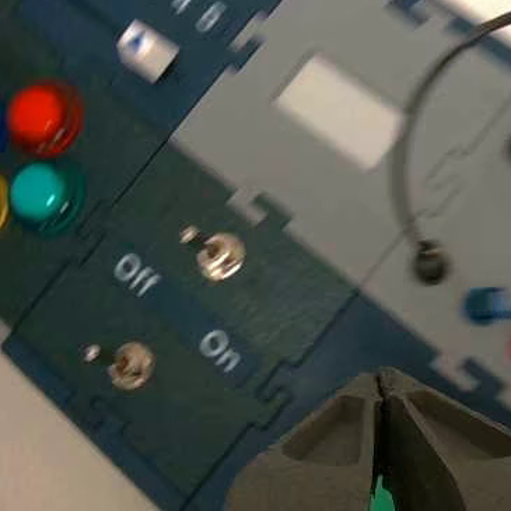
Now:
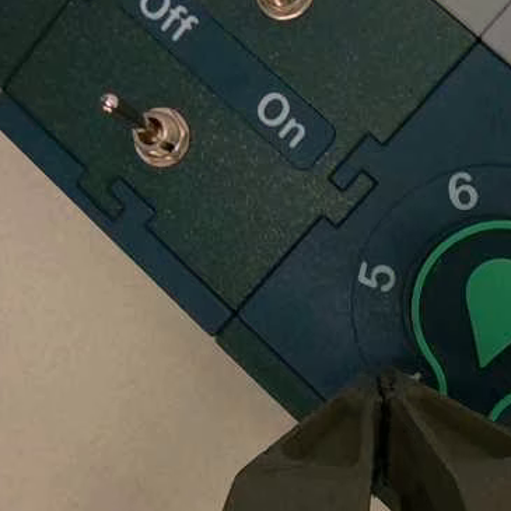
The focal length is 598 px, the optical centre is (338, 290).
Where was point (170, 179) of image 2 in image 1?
[137, 397]
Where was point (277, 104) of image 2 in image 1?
[216, 339]
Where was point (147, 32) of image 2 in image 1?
[121, 288]
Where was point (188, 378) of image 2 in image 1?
out of view
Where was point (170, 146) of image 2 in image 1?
[137, 372]
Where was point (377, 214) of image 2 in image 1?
[292, 420]
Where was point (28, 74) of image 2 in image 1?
[32, 320]
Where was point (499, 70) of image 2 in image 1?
[374, 311]
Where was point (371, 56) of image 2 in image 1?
[283, 303]
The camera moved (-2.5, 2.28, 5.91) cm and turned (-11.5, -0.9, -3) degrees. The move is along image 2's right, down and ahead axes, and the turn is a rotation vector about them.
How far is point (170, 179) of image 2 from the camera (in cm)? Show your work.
In image 1: (137, 397)
Lens distortion: small
Without the rotation = (137, 397) rotated by (11.5, 0.9, 3) degrees = (148, 265)
Disparity in y = 265 - 179 = 86 px
Pixels from centre = 265 - 290 = -25 px
Depth = (focal length × move down - pixels from centre × move ahead) / disparity = (598 × 2.28 - (-25) × 5.91) / 86 = (1363.44 - (-147.75)) / 86 = 1511.19 / 86 = 17.6 cm
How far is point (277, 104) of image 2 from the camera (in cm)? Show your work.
In image 1: (216, 339)
Lens distortion: small
Without the rotation = (216, 339) rotated by (11.5, 0.9, 3) degrees = (226, 212)
Disparity in y = 212 - 104 = 108 px
Pixels from centre = 212 - 290 = -78 px
Depth = (focal length × move down - pixels from centre × move ahead) / disparity = (598 × 2.28 - (-78) × 5.91) / 108 = (1363.44 - (-460.98)) / 108 = 1824.42 / 108 = 16.9 cm
